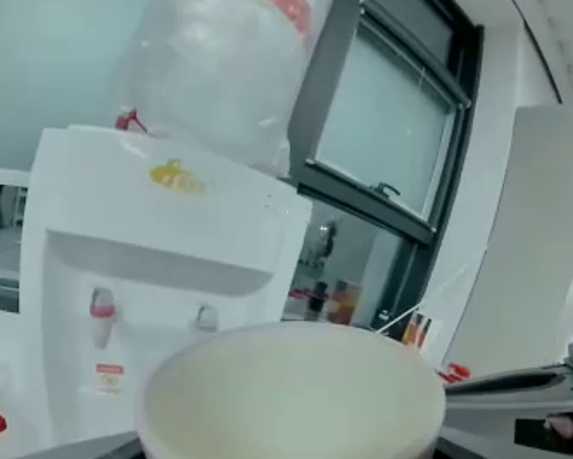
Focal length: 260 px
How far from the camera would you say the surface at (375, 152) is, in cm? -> 115.7 cm
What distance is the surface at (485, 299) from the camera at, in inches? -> 38.5 in
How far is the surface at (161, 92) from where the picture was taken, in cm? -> 29.8 cm
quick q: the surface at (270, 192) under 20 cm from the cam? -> no
